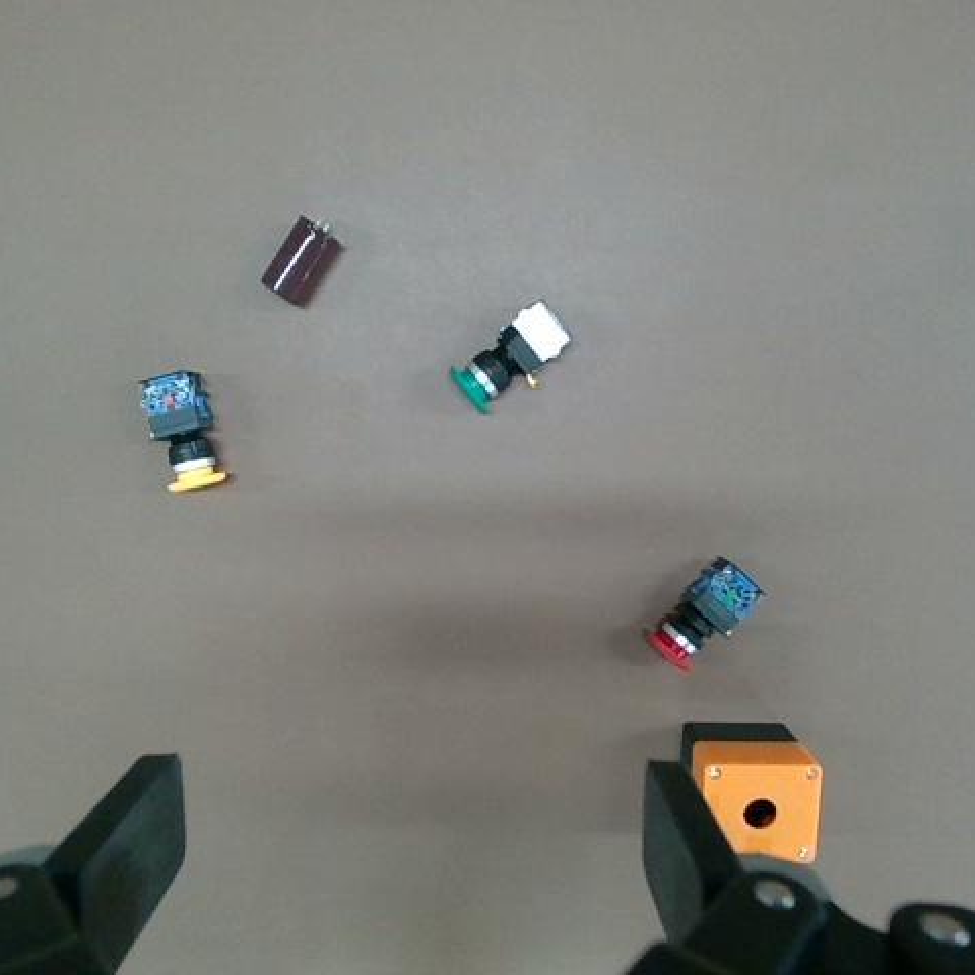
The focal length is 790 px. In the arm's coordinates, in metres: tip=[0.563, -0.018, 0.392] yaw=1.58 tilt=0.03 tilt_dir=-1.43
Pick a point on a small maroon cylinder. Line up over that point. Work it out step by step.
Small maroon cylinder: at (311, 248)
Spot straight below the gripper: (469, 508)
Error right in the picture ~ -0.098 m
Error up in the picture ~ 0.175 m
Picture right, in the arm's axes = (cos(yaw), sin(yaw)) = (cos(1.58), sin(1.58)) = (-0.009, 1.000)
Picture up, in the arm's axes = (-sin(yaw), cos(yaw)) = (-1.000, -0.009)
Move = error right * picture right + error up * picture up = -0.098 * (-0.009, 1.000) + 0.175 * (-1.000, -0.009) = (-0.174, -0.100) m
Target = tip + move = (0.563, -0.018) + (-0.174, -0.100) = (0.389, -0.118) m
Length of the move = sqrt((-0.174)**2 + (-0.100)**2) = 0.201 m
Lined up already (within 0.02 m)? 0.201 >= 0.02, so no
